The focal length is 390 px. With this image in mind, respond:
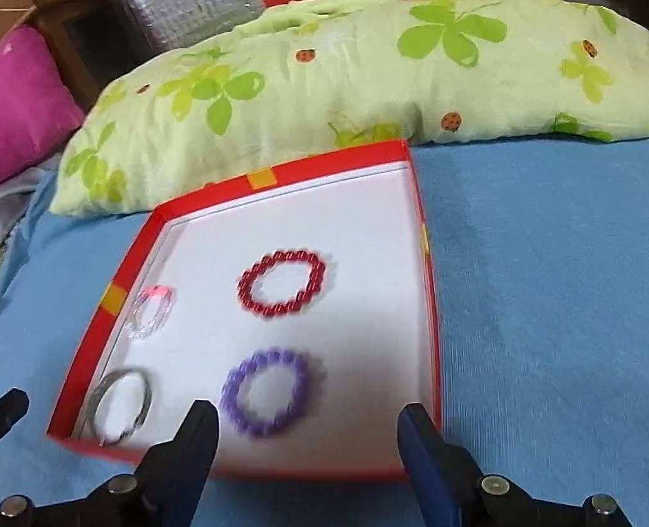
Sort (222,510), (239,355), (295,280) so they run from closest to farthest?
1. (222,510)
2. (239,355)
3. (295,280)

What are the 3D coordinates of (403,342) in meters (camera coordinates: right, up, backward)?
(0.045, -0.044, -0.216)

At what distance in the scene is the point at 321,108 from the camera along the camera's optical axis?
0.34 metres

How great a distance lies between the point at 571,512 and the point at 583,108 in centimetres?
34.1

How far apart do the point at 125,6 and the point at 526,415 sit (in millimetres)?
1173

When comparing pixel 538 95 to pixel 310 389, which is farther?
pixel 538 95

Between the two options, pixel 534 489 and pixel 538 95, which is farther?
pixel 538 95

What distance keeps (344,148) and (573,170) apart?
20.4 centimetres

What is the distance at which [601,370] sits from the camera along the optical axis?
168mm

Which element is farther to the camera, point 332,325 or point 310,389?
point 332,325

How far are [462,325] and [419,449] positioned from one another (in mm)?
133

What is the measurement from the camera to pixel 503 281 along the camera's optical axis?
229mm

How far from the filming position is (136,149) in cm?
39.8

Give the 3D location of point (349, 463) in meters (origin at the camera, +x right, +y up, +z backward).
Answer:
(0.013, -0.098, -0.175)

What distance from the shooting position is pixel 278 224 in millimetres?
328

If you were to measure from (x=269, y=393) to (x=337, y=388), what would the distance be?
0.04 meters

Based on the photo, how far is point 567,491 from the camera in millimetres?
133

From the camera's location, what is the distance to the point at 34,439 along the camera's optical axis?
0.25 metres

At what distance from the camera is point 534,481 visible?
14.2 cm

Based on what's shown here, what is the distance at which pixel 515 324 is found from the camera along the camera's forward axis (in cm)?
20.6

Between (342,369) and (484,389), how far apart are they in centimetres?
8.0

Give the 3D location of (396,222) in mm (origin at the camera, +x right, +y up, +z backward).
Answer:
(53, 31, -287)

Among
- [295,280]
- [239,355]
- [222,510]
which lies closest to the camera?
[222,510]
